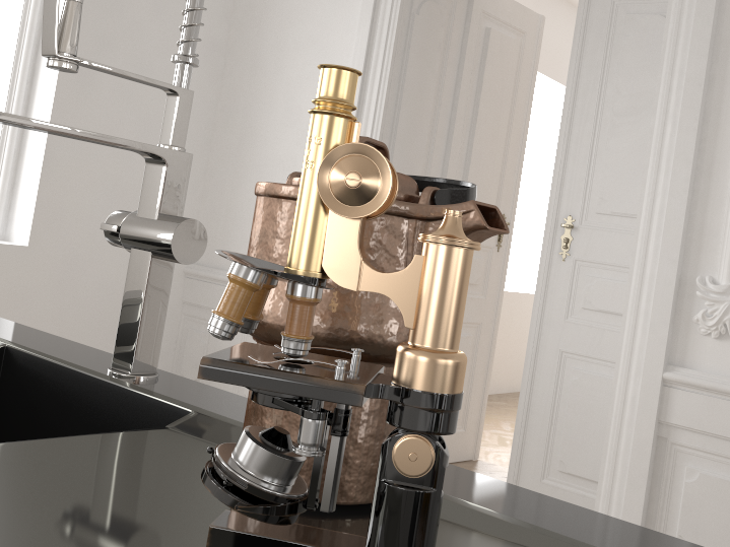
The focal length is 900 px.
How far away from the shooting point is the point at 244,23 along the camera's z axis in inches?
174

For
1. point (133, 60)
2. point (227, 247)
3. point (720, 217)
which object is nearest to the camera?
point (720, 217)

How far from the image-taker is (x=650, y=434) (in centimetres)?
302

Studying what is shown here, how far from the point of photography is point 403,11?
12.9 feet

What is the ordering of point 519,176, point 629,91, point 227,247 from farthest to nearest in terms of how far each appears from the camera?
point 519,176
point 227,247
point 629,91

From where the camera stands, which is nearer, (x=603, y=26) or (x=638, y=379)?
(x=638, y=379)

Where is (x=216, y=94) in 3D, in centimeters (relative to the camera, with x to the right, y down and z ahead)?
(-74, -90, 447)

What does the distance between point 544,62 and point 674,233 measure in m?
4.38

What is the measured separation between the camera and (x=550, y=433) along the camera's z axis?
390 centimetres

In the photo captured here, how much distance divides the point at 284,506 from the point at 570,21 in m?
7.40

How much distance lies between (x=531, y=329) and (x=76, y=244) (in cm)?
204

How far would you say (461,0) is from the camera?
4254 mm

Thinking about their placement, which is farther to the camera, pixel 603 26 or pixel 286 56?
pixel 286 56

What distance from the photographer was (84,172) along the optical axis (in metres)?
3.96

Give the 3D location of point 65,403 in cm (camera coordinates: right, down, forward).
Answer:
(-33, 14, 103)

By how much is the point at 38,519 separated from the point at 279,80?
3815 mm

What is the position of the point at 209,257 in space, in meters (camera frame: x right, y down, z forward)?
(-0.76, -0.08, 4.44)

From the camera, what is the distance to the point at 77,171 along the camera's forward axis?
12.9 ft

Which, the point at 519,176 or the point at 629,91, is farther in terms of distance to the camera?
the point at 519,176

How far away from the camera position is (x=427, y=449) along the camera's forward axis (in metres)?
0.48

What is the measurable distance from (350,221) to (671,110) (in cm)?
283

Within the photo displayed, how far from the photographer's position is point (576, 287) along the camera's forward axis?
12.7 ft

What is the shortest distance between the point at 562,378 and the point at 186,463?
330cm
